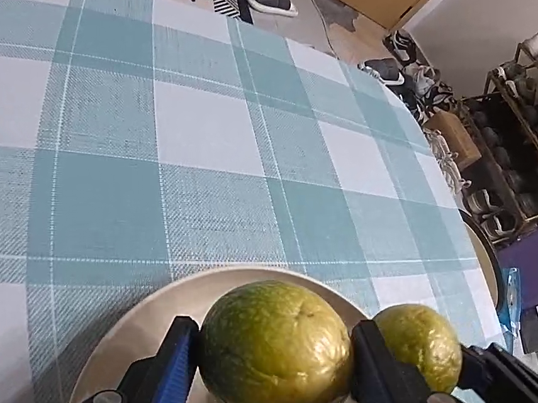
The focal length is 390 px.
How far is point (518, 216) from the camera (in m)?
1.374
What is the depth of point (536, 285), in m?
1.269
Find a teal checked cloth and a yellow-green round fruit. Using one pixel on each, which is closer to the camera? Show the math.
Teal checked cloth: pixel (10, 154), depth ≈ 16.5 cm
Yellow-green round fruit: pixel (276, 347), depth ≈ 9.8 cm
Compare the depths: 9.8 < 16.5
Closer: yellow-green round fruit
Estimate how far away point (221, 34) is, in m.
0.318
